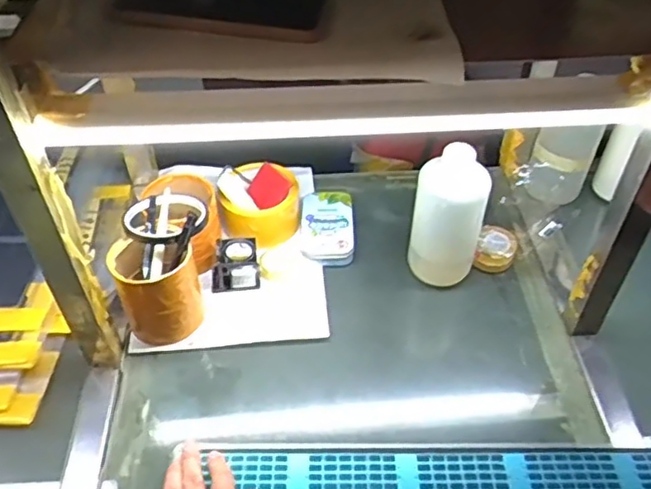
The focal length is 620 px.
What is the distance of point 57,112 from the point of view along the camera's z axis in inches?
18.71

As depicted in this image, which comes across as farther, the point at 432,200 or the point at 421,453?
the point at 432,200

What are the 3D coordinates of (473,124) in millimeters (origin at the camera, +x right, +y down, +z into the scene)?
(123, -100, 516)

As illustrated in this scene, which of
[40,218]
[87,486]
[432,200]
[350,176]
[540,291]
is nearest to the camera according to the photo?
[40,218]

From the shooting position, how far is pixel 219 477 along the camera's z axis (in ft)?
1.729

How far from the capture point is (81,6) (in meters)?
0.502

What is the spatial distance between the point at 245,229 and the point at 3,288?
282 mm

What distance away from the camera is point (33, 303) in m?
0.675

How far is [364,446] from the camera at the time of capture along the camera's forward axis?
22.74 inches

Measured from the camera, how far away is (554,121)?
0.520 metres

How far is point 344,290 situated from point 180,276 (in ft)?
0.640

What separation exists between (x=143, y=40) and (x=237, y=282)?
331 millimetres

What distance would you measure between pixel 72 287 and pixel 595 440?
0.504 meters

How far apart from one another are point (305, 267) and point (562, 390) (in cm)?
31.0

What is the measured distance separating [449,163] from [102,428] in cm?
43.8

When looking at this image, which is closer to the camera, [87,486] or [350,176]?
[87,486]

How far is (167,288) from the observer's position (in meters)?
0.614

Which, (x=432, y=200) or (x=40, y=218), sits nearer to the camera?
(x=40, y=218)

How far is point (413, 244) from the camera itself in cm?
69.7

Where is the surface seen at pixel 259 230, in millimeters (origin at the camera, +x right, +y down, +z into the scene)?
(-81, -17, 762)

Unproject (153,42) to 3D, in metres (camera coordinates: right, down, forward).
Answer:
(-0.129, -0.152, 0.465)

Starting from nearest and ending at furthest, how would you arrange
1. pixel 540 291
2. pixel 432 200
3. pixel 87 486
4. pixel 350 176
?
pixel 87 486
pixel 432 200
pixel 540 291
pixel 350 176

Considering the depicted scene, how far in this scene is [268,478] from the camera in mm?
559
